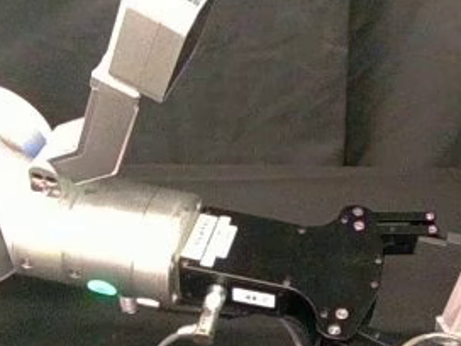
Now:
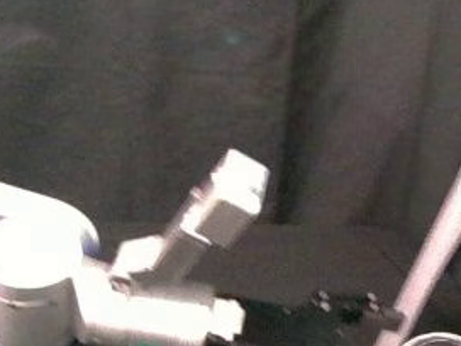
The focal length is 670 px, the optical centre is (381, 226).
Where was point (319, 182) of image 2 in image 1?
[394, 115]
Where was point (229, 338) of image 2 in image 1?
[209, 264]
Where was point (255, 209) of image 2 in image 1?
[189, 22]
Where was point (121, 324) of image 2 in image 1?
[53, 243]
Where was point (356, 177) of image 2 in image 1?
[439, 108]
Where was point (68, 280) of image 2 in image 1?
out of view
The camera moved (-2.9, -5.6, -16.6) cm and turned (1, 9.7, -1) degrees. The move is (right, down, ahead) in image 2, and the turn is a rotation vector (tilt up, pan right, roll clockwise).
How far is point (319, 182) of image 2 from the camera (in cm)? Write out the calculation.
Same point in image 1: (394, 115)
Lens distortion: small
Corrected for the turn = (394, 115) rotated by (-1, -9.7, 1) degrees = (282, 125)
Disparity in y = 125 - 182 = -57 px
Pixels from centre = 125 - 226 = -101 px
Depth = (focal length * move down - pixels from centre * move ahead) / disparity = (670 * (-5.6) - (-101) * (-16.6)) / (-57) = (-3752 - 1676.6) / (-57) = -5428.6 / (-57) = 95.2 cm
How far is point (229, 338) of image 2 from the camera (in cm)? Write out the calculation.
Same point in image 1: (209, 264)
Lens distortion: small
Corrected for the turn = (209, 264) rotated by (-1, -9.7, 1) degrees = (80, 274)
Disparity in x = 80 - 229 = -149 px
Pixels from centre = 80 - 381 = -301 px
Depth = (focal length * move right - pixels from centre * move ahead) / disparity = (670 * (-2.9) - (-301) * (-16.6)) / (-149) = (-1943 - 4996.6) / (-149) = -6939.6 / (-149) = 46.6 cm
